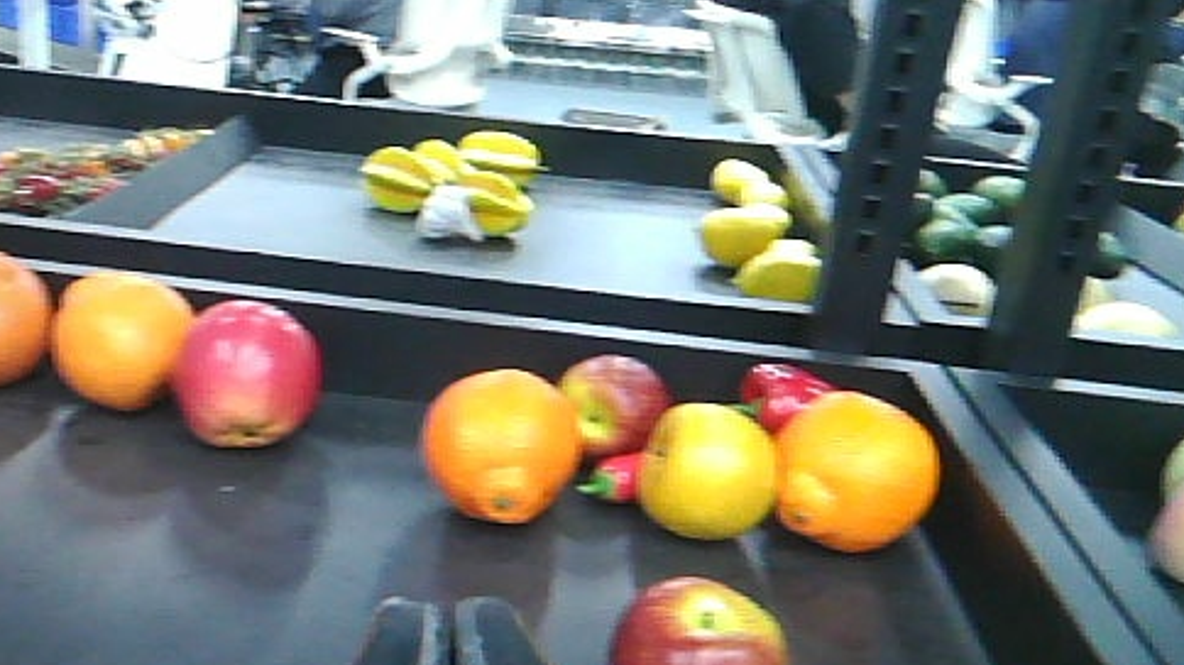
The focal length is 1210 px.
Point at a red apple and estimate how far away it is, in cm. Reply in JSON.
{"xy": [245, 372], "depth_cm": 77.4}
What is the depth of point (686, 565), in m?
0.714
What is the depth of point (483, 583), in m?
0.680
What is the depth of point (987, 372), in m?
0.870
